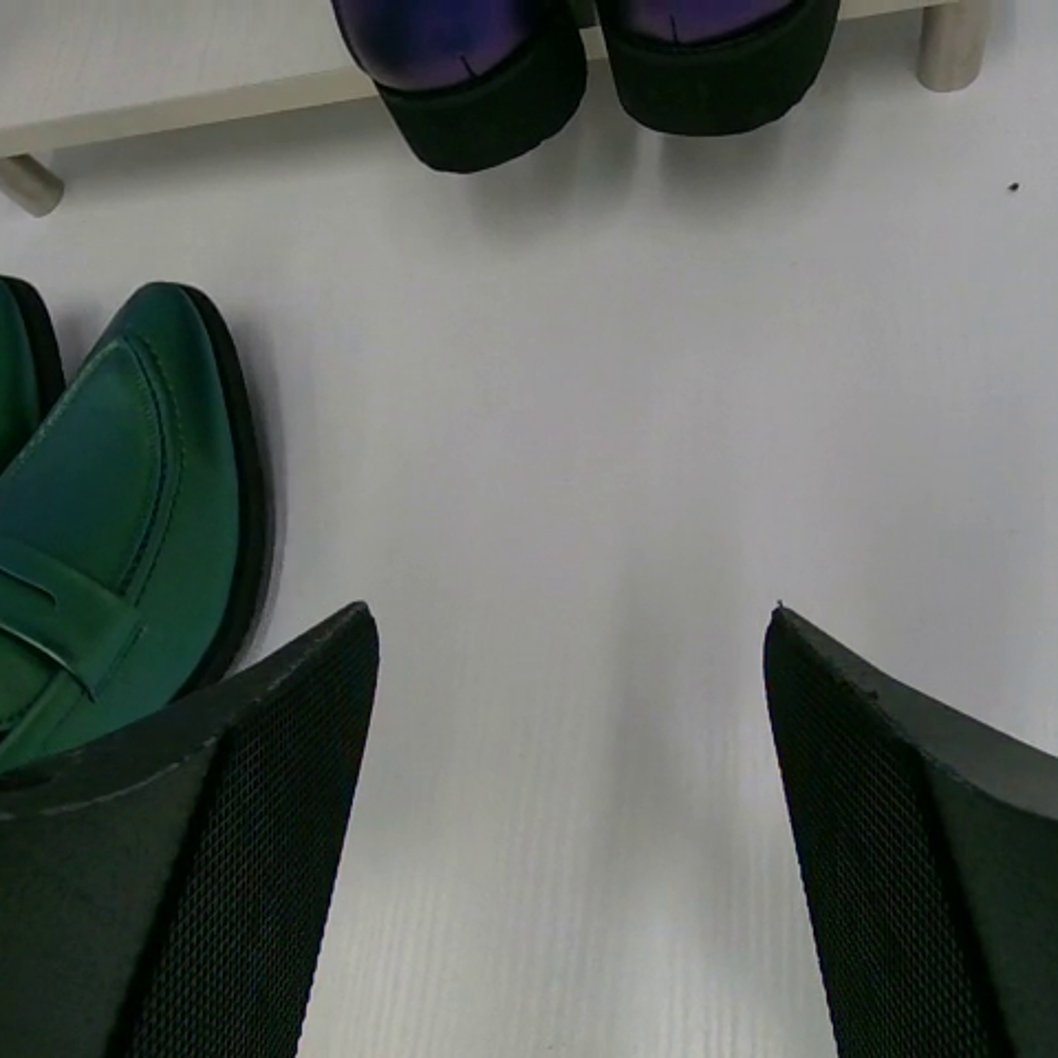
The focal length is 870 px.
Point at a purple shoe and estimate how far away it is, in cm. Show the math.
Pixel: (479, 78)
Opposite edges: (378, 85), (585, 85)
Size in pixels = 585 - 378 = 207 px
True size ≈ 7.1 cm
Distance from the camera = focal length × true size / size in pixels = 870 × 7.1 / 207 = 29.8 cm
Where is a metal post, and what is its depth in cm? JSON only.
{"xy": [42, 188], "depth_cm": 45.0}
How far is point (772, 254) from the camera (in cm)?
34.1
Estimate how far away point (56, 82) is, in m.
0.391
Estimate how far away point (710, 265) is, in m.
0.346
